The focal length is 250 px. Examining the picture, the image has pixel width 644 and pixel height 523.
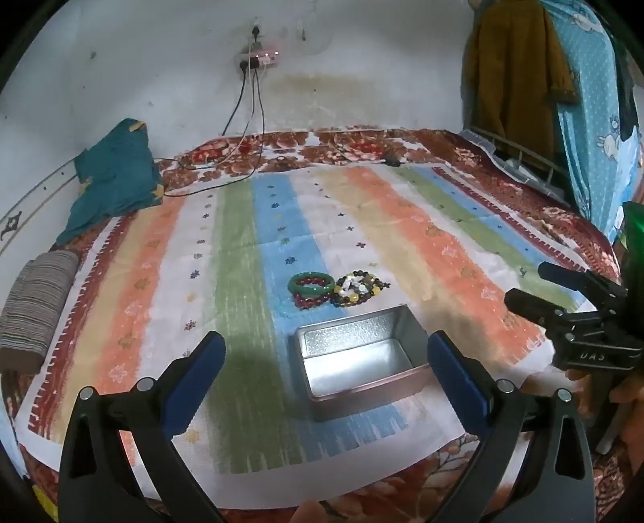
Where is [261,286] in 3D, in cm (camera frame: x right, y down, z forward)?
(-11.1, 3.6, 41.1)

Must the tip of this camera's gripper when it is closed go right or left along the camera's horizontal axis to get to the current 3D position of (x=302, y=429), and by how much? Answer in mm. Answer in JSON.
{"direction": "left", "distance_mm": 26}

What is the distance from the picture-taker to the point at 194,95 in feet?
2.557

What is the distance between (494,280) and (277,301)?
0.430 metres

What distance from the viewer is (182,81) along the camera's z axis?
71.3 centimetres

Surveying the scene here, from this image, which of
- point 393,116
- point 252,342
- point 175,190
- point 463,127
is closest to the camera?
point 252,342

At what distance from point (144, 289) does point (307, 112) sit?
3.287 ft

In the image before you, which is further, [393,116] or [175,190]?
[393,116]

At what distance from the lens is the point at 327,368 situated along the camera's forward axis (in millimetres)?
296

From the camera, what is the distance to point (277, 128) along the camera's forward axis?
1.005 meters

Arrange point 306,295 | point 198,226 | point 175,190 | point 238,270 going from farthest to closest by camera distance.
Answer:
1. point 175,190
2. point 198,226
3. point 238,270
4. point 306,295

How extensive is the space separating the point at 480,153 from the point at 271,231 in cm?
118.8

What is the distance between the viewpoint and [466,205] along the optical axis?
69.9cm

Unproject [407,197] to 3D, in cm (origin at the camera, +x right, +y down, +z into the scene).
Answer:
(24.1, -20.5, 69.5)

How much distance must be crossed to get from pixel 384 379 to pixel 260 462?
0.533 feet

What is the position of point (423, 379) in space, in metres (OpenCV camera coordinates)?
(0.108, 0.127, 0.241)

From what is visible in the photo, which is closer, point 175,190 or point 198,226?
point 198,226

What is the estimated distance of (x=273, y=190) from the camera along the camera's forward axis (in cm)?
70.3

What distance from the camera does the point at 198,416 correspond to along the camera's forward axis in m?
0.229

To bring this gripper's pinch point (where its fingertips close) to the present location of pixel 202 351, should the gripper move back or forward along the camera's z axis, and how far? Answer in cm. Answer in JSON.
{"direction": "back", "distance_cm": 4.0}

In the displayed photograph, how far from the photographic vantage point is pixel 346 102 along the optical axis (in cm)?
99.7

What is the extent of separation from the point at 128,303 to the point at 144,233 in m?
0.266

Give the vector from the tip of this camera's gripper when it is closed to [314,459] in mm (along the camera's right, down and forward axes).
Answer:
(-13, 167, 69)

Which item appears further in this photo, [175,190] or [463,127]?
[463,127]

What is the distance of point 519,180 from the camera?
89.4 centimetres

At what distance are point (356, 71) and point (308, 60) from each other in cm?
23.6

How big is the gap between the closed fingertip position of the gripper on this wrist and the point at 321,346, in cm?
18.2
